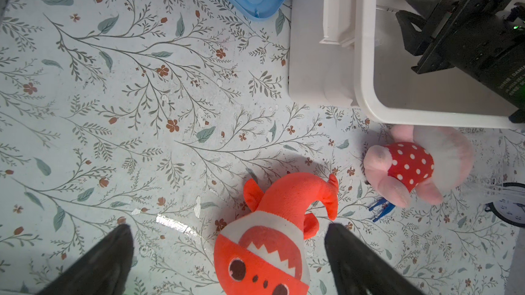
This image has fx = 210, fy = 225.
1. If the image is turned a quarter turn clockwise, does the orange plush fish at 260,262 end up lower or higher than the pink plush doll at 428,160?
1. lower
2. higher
2
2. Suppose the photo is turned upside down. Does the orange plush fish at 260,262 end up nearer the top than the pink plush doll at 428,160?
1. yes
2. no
1
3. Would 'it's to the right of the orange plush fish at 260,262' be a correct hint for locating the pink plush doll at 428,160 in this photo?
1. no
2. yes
2
